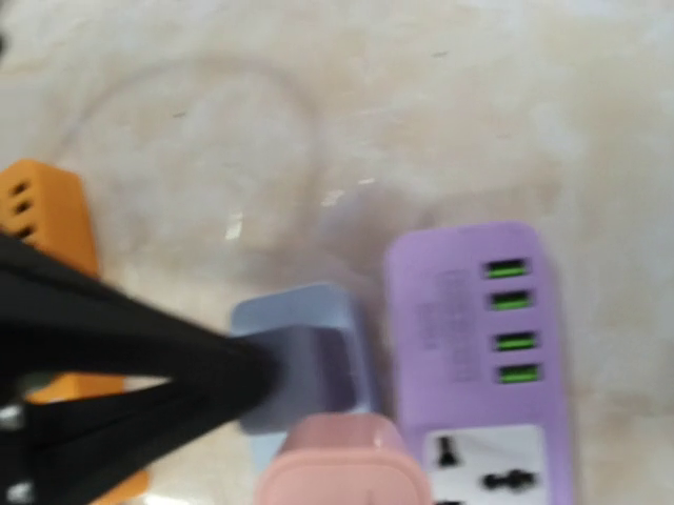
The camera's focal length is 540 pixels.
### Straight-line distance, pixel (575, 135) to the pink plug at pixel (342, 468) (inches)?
Roughly 6.2 inches in a straight line.

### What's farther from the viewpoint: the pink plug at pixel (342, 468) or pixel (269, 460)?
It's pixel (269, 460).

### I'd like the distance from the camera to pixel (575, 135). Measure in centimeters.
Pixel (575, 135) sits about 18.3 centimeters away.

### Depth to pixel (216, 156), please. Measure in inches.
Estimated at 9.0 inches.

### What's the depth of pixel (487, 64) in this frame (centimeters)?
Estimated at 19.7 centimeters.

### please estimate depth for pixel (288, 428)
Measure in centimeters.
Roughly 13.7 centimeters.

